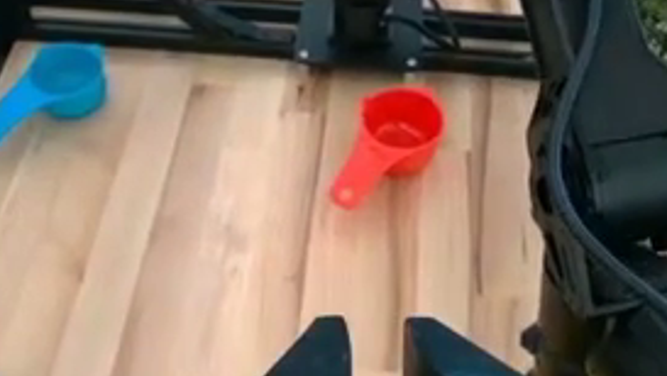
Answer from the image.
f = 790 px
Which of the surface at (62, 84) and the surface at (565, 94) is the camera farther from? The surface at (62, 84).
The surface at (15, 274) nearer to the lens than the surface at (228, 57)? Yes.
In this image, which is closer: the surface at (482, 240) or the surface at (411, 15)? The surface at (482, 240).
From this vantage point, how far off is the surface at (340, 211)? About 70.6 centimetres.
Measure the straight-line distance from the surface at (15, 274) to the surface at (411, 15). About 45.5 centimetres.
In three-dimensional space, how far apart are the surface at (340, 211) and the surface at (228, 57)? About 22.7 centimetres.
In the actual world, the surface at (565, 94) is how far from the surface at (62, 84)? About 54.0 centimetres.
